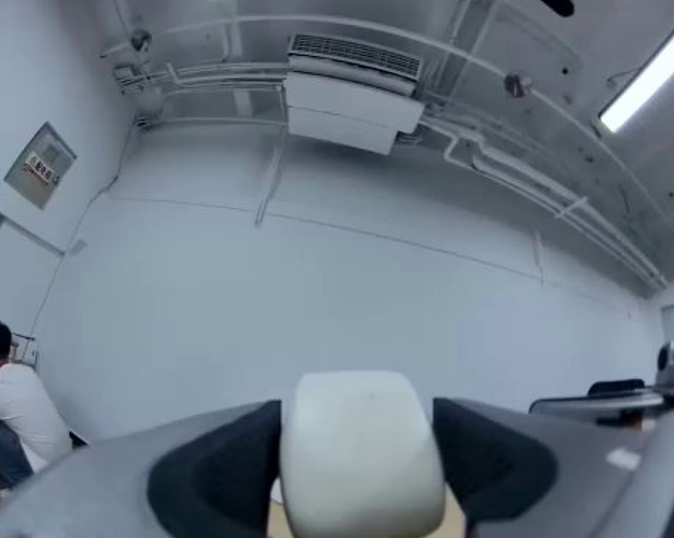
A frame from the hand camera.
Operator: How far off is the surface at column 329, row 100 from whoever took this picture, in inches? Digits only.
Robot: 52.5
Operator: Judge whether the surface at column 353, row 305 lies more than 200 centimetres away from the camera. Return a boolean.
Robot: false
